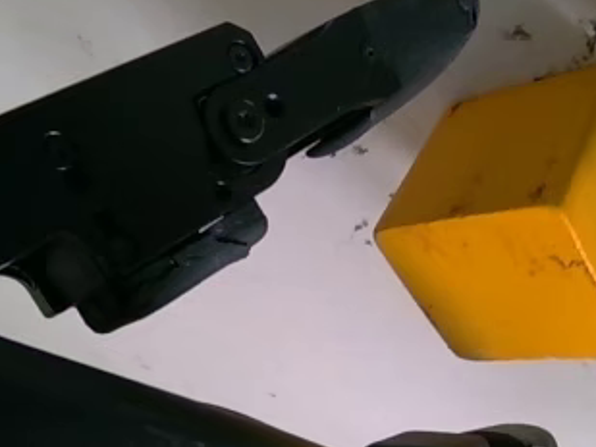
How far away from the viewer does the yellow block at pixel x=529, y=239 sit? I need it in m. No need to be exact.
It's 0.15 m away.
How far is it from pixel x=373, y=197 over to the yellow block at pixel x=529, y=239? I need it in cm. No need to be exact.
roughly 10 cm
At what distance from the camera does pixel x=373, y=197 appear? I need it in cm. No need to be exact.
24 cm, roughly.
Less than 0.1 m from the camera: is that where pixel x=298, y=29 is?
No.
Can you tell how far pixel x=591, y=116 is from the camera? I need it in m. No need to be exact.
It's roughly 0.16 m from the lens.
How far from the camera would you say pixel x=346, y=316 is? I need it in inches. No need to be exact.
Somewhere near 12 in.
